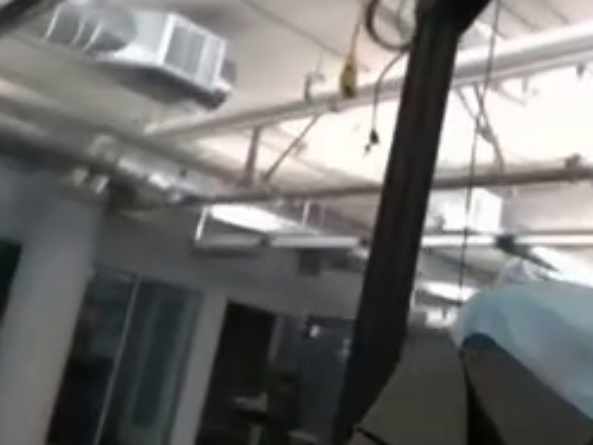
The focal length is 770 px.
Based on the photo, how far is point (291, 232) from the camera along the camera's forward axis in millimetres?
5550

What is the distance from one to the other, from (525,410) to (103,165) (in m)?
5.592

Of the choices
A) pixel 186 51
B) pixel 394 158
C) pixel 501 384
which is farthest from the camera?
pixel 186 51

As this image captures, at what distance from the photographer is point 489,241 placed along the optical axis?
17.195 ft

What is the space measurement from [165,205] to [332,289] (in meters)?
1.301

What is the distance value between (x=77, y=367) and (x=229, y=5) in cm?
260.4

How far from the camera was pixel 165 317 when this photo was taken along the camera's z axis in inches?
210.49

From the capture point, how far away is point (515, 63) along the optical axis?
3410mm

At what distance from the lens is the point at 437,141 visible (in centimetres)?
65.6

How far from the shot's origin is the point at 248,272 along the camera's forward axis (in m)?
5.474

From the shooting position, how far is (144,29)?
4182mm

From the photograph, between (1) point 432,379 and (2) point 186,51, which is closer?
(1) point 432,379

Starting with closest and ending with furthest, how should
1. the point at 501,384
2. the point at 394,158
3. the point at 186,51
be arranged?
the point at 501,384 < the point at 394,158 < the point at 186,51

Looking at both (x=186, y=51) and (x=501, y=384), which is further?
(x=186, y=51)

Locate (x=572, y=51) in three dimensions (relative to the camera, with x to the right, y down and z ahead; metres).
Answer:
(1.172, -0.728, 3.159)

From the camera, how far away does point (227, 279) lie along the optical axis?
5.443 metres

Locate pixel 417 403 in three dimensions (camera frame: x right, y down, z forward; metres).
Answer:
(0.013, 0.019, 0.079)

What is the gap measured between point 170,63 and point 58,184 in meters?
1.617

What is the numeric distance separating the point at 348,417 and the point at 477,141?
3.985m

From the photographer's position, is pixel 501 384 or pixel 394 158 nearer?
pixel 501 384

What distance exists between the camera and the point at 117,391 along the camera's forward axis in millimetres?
5197

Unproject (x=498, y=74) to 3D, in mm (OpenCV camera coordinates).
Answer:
(949, -690, 3526)

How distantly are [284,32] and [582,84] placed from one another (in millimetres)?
1570
